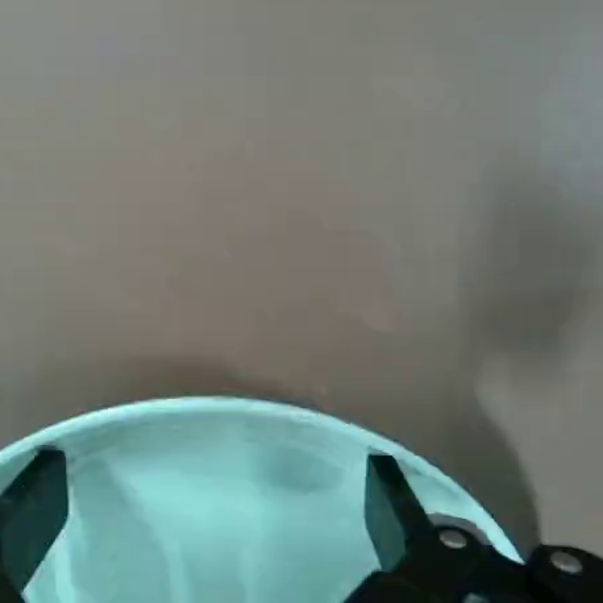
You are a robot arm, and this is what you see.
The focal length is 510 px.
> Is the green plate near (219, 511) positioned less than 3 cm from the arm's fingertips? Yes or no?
Yes.
